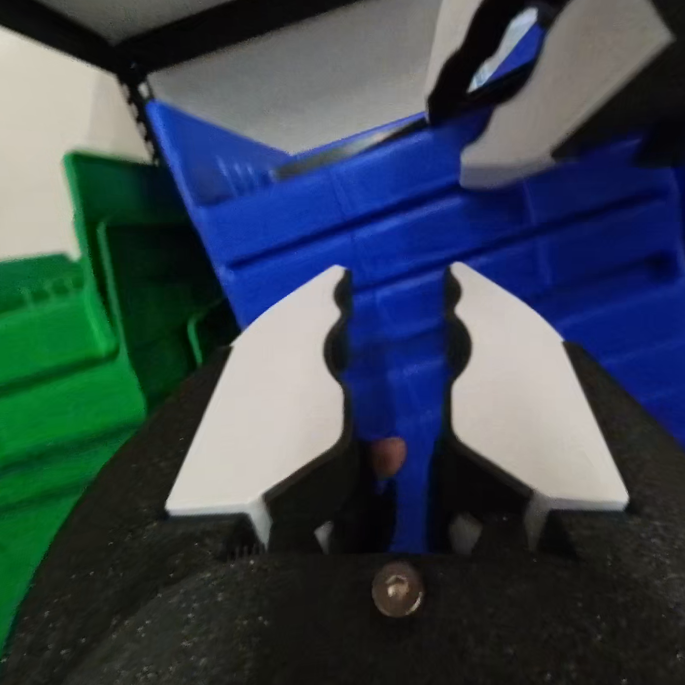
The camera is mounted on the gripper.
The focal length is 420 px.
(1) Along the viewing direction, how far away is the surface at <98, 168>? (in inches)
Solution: 7.2 inches
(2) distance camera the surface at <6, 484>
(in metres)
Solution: 0.220 metres
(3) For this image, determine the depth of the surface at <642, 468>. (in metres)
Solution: 0.063 metres
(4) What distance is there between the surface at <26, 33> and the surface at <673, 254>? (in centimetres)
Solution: 70.9 centimetres
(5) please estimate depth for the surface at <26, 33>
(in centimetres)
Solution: 51.7 centimetres
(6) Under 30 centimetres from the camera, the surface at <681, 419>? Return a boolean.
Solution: True
